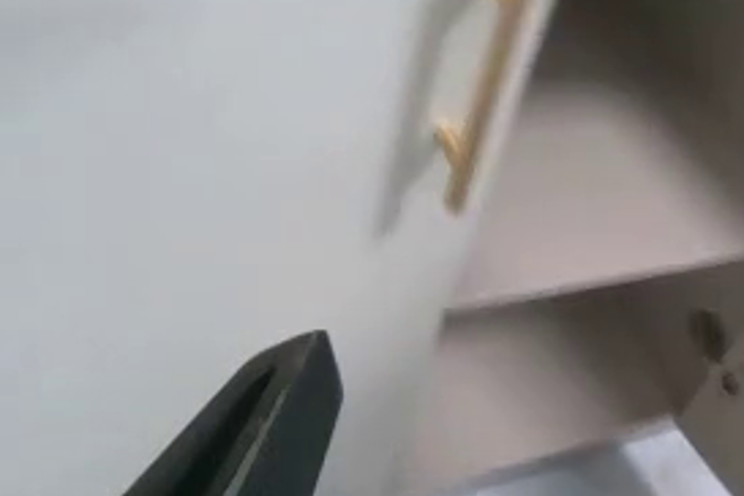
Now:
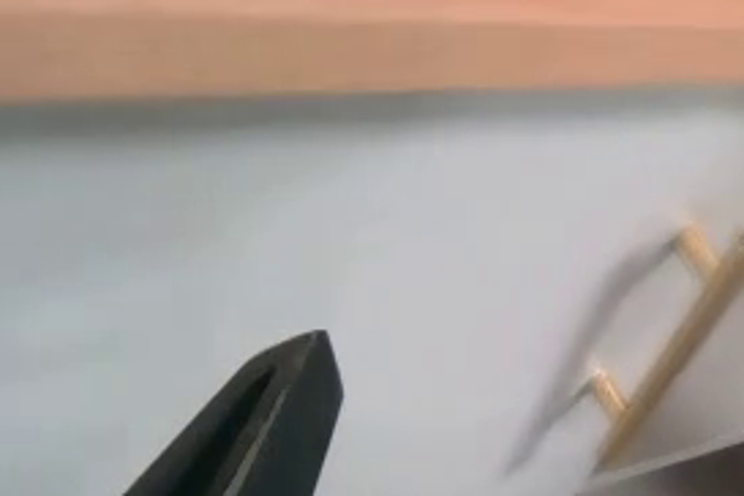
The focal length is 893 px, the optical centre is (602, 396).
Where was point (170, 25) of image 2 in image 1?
out of view
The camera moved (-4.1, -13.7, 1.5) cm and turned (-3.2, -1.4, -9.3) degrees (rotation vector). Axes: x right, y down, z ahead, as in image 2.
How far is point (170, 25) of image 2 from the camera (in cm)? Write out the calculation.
Match in image 1: out of view, so can't triangulate
Depth ≈ 15.9 cm
